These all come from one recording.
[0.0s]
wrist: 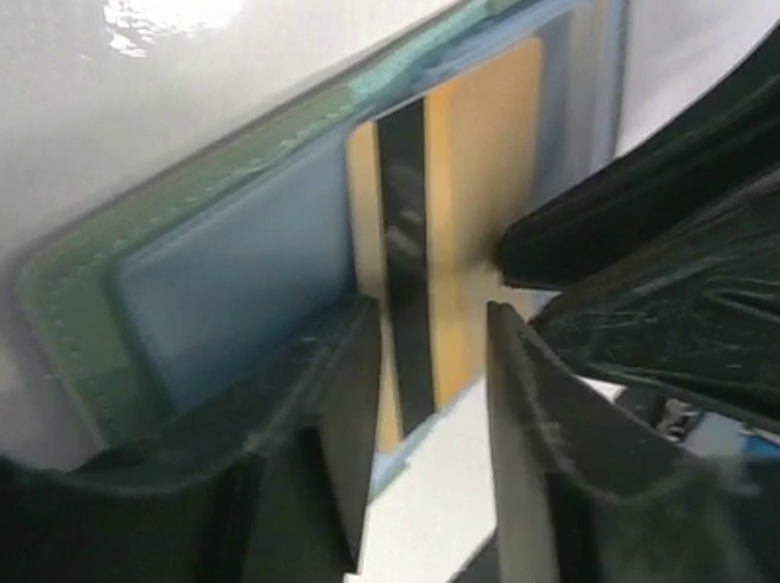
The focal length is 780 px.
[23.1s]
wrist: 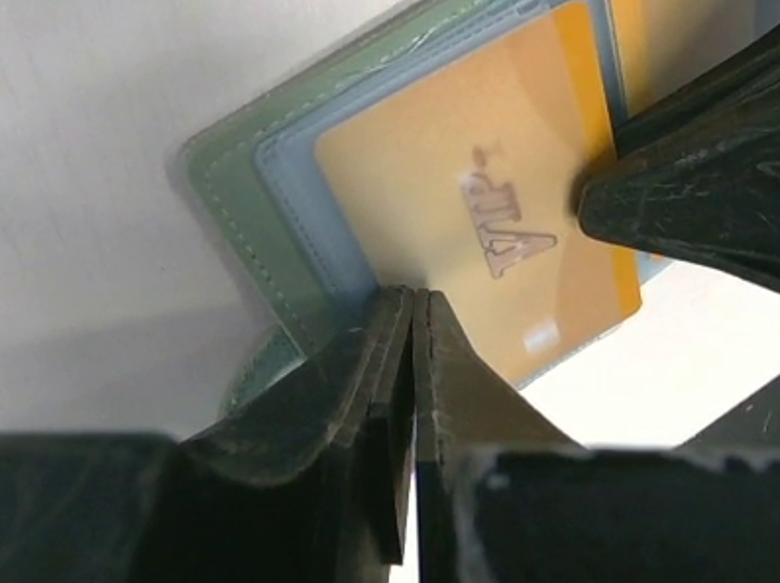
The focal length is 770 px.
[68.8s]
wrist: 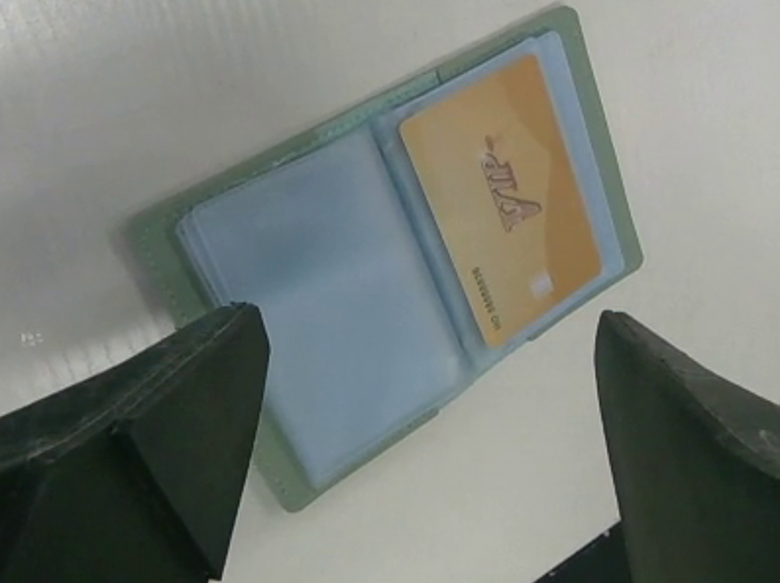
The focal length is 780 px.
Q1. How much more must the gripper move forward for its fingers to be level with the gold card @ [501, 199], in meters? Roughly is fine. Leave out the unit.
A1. 0.09

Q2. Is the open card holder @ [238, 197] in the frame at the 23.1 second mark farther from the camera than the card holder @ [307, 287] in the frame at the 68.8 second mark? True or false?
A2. false

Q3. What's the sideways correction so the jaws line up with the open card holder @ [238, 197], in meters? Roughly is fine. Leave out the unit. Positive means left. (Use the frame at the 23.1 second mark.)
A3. +0.03

